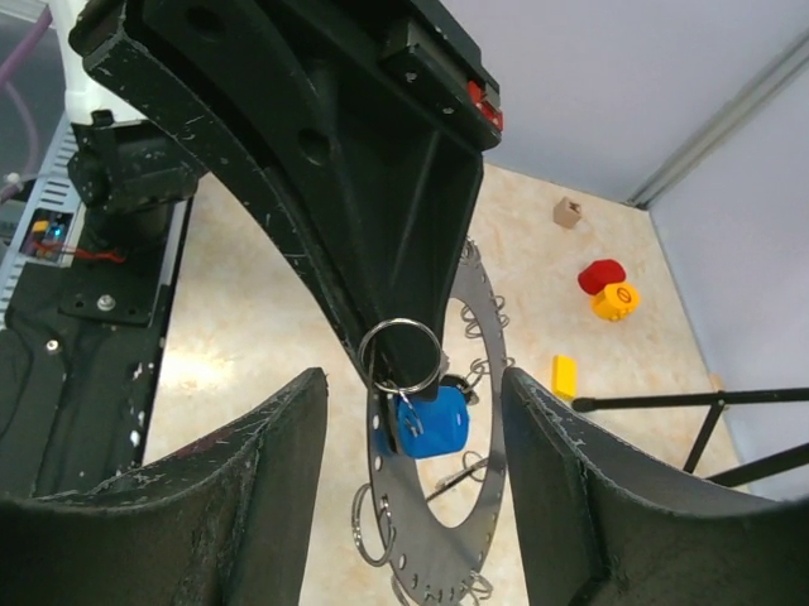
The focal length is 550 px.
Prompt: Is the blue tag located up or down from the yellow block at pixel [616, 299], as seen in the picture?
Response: Down.

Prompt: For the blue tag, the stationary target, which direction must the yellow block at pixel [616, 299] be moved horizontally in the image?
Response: Left.

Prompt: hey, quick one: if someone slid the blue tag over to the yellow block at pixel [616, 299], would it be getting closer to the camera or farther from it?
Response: Farther.

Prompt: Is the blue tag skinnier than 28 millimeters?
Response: Yes.

